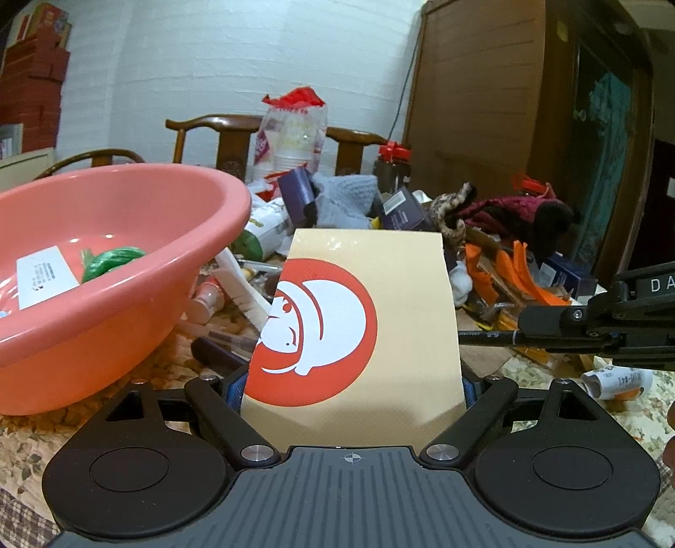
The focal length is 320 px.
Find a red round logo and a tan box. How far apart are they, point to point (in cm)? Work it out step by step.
Red round logo: at (315, 347), depth ≈ 11.6 cm
Tan box: at (355, 362), depth ≈ 11.2 cm
Gap in the image plane ≈ 1.5 cm
Depth gap = 11.6 - 11.2 = 0.4 cm
Straight-line distance = sqrt(gap in the image plane^2 + depth gap^2) = sqrt(1.5^2 + 0.4^2) = 1.6 cm
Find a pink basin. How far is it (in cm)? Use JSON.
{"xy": [83, 341], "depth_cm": 9.5}
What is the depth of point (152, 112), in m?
1.029
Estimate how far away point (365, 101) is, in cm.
129.5
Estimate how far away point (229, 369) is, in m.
0.191
